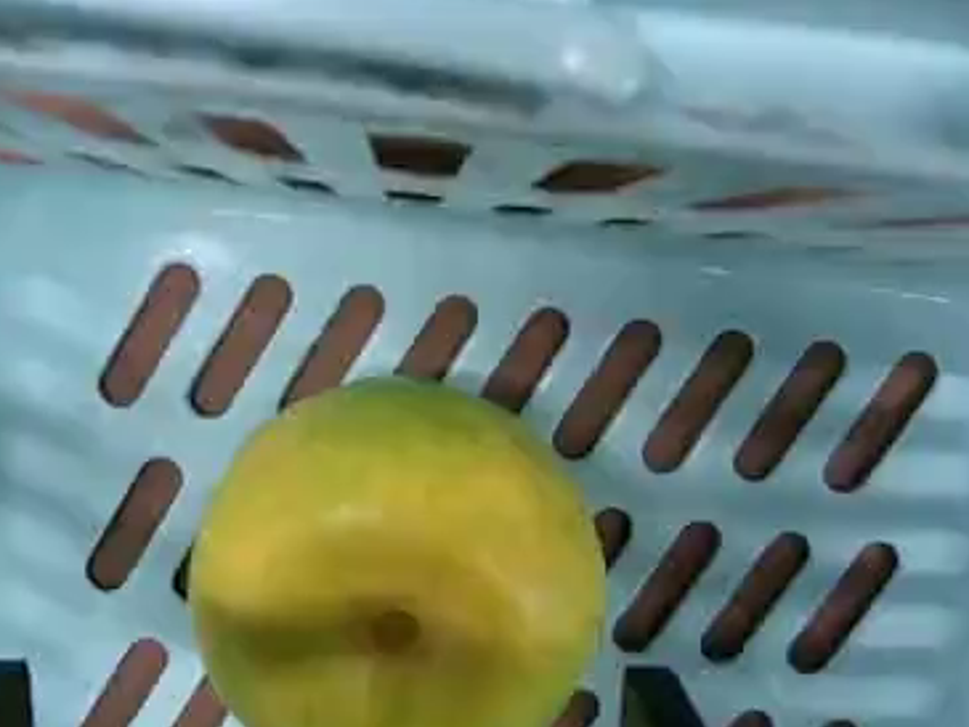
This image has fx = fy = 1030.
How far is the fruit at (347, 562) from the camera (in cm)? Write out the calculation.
Real size ≈ 7.6 cm
Edges: (216, 497), (577, 677)
Apparent size = sqrt((577 - 216)^2 + (677 - 497)^2) = 403 px
Depth = focal length * real size / apparent size = 1030 * 7.6 / 403 = 19.4 cm
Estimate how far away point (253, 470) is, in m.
0.195
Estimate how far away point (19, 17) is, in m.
0.070
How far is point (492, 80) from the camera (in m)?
0.070
